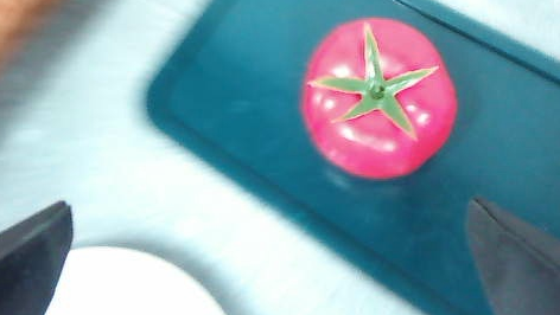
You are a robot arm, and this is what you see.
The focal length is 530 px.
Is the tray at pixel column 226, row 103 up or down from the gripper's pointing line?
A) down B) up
A) down
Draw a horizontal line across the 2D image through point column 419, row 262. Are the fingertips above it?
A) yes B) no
A) yes
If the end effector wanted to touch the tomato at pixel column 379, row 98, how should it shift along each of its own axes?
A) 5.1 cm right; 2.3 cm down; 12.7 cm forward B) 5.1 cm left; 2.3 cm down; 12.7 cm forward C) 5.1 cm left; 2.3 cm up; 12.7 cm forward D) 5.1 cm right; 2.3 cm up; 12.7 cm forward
A) 5.1 cm right; 2.3 cm down; 12.7 cm forward
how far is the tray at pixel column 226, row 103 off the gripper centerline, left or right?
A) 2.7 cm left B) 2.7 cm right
A) 2.7 cm left
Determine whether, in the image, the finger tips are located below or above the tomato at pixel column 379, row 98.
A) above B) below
B) below
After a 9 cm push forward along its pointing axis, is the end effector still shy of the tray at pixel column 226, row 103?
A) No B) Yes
B) Yes
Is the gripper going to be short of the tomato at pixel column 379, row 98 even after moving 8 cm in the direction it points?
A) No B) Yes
B) Yes
